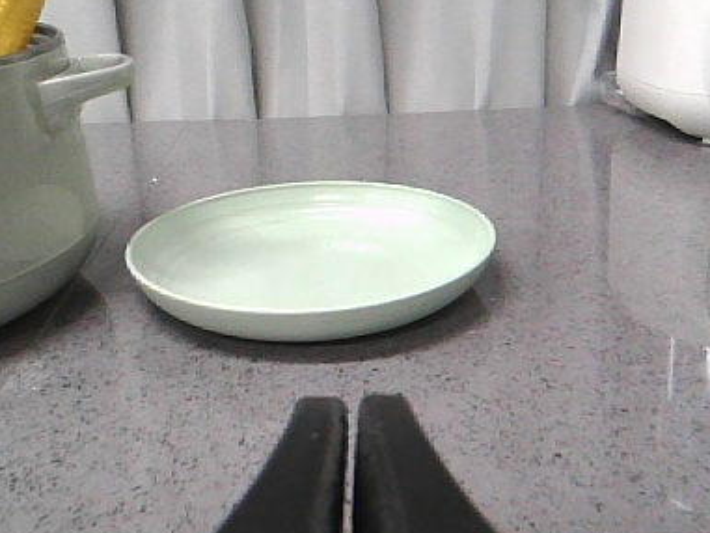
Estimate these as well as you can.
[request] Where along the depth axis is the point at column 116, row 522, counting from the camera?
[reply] Around 12.7 in.
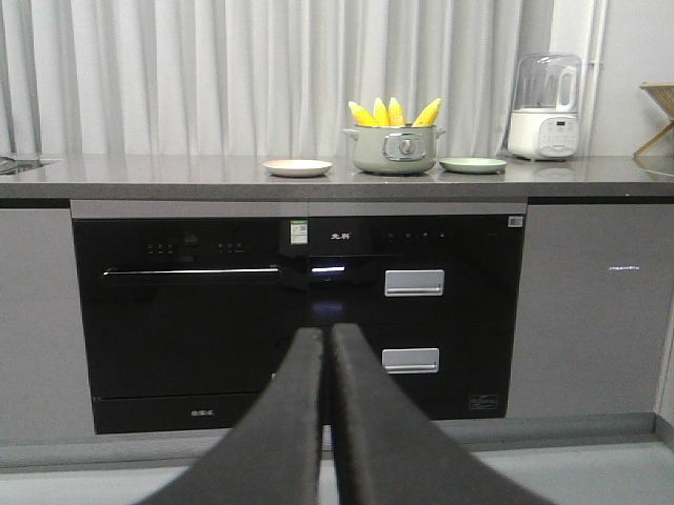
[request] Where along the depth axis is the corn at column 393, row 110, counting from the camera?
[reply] Around 62.3 in.
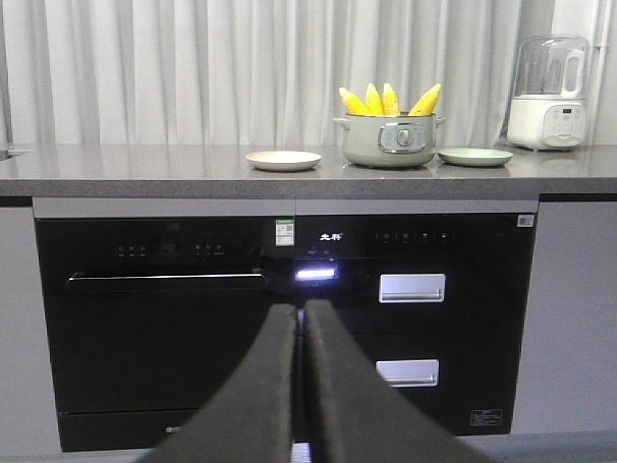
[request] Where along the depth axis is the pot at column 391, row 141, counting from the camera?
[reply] Around 48.1 in.
